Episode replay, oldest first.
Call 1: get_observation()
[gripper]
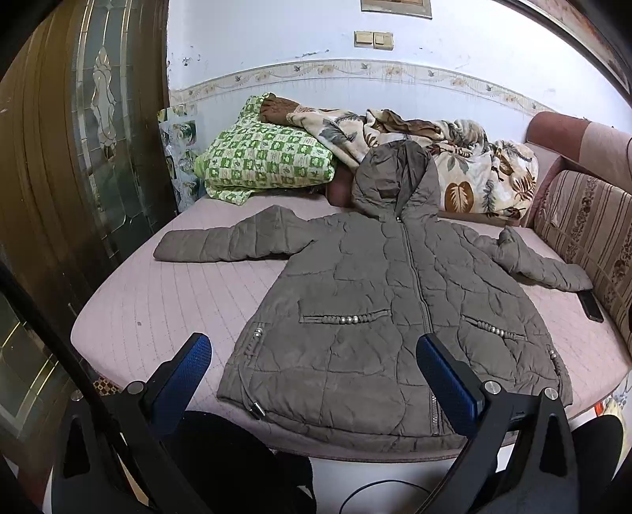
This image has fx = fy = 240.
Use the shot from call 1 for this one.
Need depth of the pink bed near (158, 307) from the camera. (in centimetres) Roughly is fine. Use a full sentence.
The distance from the camera to the pink bed near (158, 307) is 40 cm.
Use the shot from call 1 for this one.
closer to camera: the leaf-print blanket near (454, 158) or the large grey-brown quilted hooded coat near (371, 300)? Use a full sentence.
Comparing the leaf-print blanket near (454, 158) and the large grey-brown quilted hooded coat near (371, 300), the smaller distance from the camera belongs to the large grey-brown quilted hooded coat.
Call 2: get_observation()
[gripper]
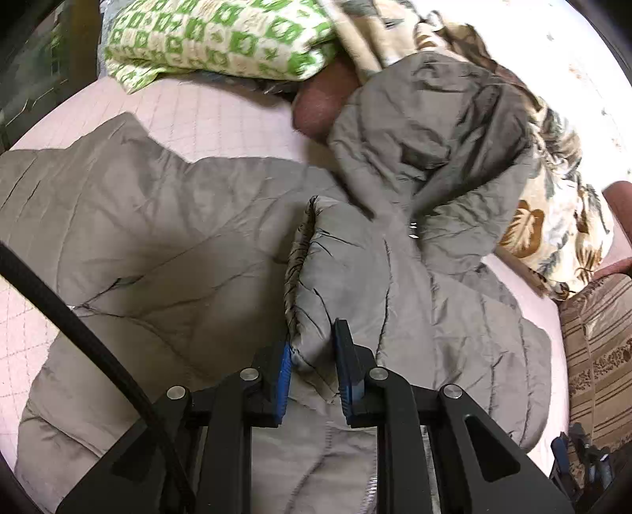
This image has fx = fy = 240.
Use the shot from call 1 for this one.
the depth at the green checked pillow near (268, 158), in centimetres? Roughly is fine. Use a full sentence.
The camera is separated from the green checked pillow near (268, 158) by 74 cm.
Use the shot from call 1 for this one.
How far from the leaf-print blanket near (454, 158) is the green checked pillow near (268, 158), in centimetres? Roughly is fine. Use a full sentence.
Measured point to point, the green checked pillow near (268, 158) and the leaf-print blanket near (454, 158) are 67 cm apart.
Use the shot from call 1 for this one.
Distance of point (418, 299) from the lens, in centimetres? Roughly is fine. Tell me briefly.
Point (418, 299) has a depth from the camera of 38 cm.
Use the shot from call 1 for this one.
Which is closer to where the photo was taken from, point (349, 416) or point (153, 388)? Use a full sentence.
Of point (153, 388) and point (349, 416), the one nearer the lens is point (153, 388).
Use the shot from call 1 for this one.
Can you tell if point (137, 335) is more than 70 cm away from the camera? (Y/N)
N
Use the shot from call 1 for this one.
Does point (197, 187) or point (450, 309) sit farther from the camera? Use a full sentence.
Of the two, point (197, 187) and point (450, 309), the farther is point (197, 187).
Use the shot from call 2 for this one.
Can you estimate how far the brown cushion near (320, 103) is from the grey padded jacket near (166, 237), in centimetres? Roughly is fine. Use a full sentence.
The distance from the grey padded jacket near (166, 237) to the brown cushion near (320, 103) is 33 cm.
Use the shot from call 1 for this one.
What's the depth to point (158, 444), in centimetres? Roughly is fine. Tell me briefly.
Point (158, 444) sits 4 cm from the camera.
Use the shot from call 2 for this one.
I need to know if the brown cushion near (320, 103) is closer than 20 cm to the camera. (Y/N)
N
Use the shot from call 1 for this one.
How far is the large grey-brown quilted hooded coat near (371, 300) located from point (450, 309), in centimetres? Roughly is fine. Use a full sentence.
Taking depth into account, the large grey-brown quilted hooded coat near (371, 300) and point (450, 309) are 14 cm apart.
